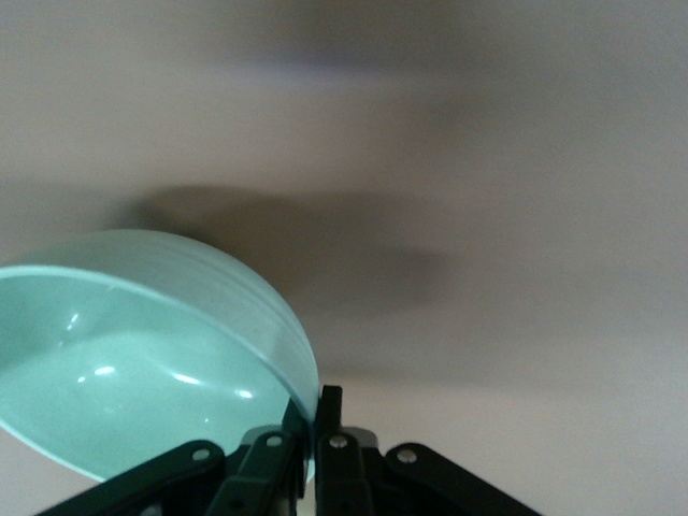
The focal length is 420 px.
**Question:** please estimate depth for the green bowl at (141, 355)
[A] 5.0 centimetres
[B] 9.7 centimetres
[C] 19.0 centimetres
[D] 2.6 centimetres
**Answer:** [C]

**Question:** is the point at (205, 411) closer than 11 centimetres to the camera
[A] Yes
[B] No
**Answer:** [B]

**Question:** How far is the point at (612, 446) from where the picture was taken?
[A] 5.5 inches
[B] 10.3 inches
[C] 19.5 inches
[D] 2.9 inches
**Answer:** [B]

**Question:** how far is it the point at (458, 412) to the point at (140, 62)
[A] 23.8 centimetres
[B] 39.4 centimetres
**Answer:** [A]

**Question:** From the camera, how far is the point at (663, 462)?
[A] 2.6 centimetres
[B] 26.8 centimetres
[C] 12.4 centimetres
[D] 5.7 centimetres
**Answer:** [B]

